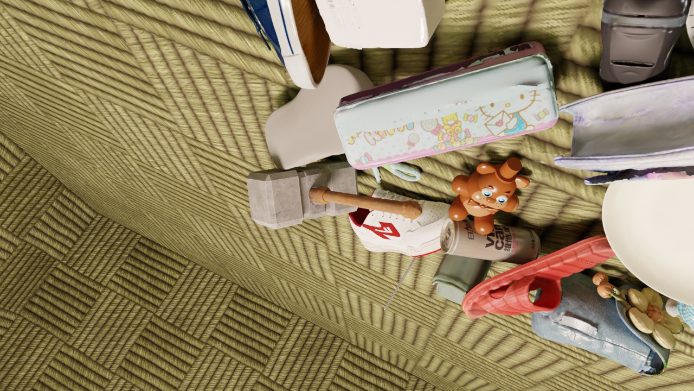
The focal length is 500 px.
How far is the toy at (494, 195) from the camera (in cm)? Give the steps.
Opposite edges: (451, 183), (529, 183)
Actual size across the view ≈ 10.1 cm
Size in pixels = 529 - 451 = 78 px
Depth = focal length * actual size / size in pixels = 500 * 10.1 / 78 = 64.7 cm
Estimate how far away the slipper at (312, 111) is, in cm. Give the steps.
Opposite edges: (273, 161), (370, 79)
Actual size across the view ≈ 17.5 cm
Size in pixels = sqrt((370 - 273)^2 + (161 - 79)^2) = 127 px
Depth = focal length * actual size / size in pixels = 500 * 17.5 / 127 = 68.9 cm
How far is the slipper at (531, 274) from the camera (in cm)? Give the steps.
Opposite edges: (466, 314), (614, 253)
Actual size across the view ≈ 22.5 cm
Size in pixels = sqrt((614 - 466)^2 + (314 - 253)^2) = 160 px
Depth = focal length * actual size / size in pixels = 500 * 22.5 / 160 = 70.3 cm
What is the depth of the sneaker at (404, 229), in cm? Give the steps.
Opposite edges: (349, 214), (440, 234)
Actual size across the view ≈ 15.7 cm
Size in pixels = sqrt((440 - 349)^2 + (234 - 214)^2) = 93 px
Depth = focal length * actual size / size in pixels = 500 * 15.7 / 93 = 84.4 cm
